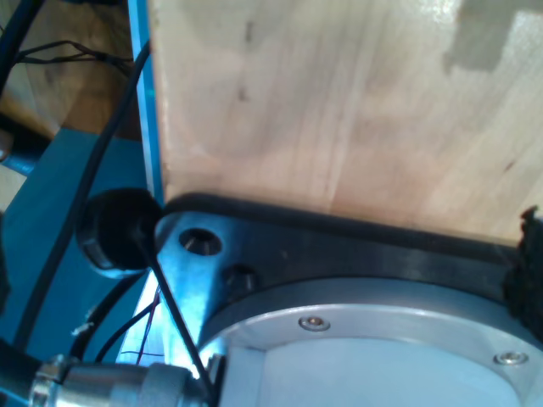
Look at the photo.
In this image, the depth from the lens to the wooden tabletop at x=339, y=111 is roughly 10.6 centimeters.
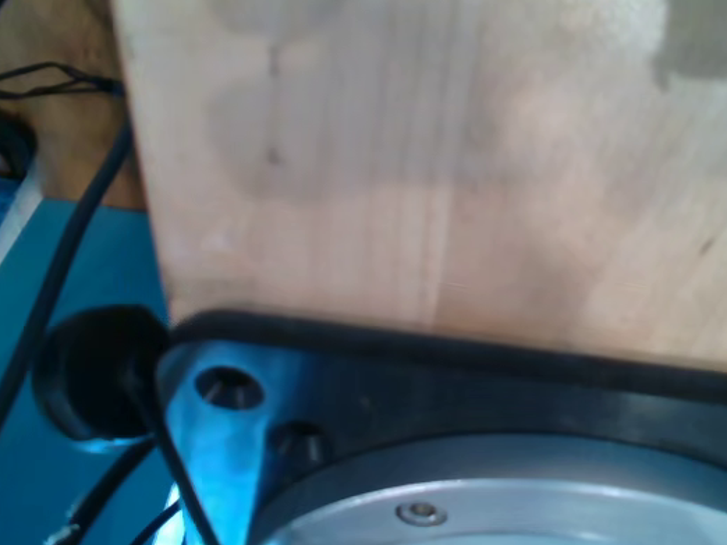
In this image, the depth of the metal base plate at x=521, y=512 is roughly 13.7 centimeters.
